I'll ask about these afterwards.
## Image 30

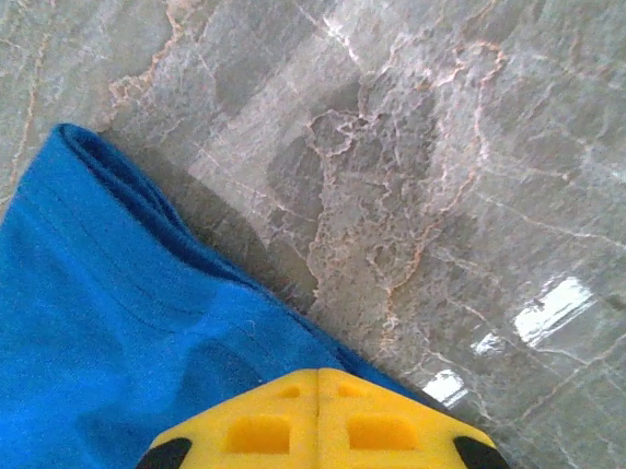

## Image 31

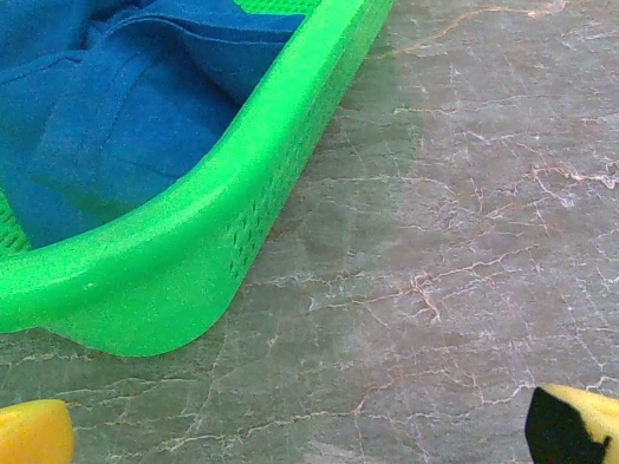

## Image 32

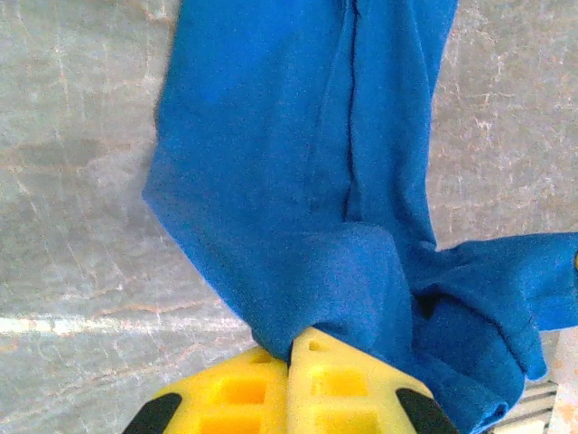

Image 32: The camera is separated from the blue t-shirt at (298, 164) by 0.268 m.
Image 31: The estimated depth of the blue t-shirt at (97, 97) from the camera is 0.154 m.
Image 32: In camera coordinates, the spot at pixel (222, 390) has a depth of 0.067 m.
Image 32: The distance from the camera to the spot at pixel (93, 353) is 0.219 m.
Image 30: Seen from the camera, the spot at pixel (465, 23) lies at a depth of 0.091 m.
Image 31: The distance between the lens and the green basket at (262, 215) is 0.186 m.
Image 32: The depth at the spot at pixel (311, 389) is 0.062 m.
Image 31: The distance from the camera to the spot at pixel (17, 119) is 0.202 m.
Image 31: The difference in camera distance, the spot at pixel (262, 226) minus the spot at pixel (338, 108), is -0.078 m.
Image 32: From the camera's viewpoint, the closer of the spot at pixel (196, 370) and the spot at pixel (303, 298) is the spot at pixel (303, 298).
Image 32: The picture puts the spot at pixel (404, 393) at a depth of 0.061 m.
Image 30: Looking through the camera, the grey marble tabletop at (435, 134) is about 0.097 m away.
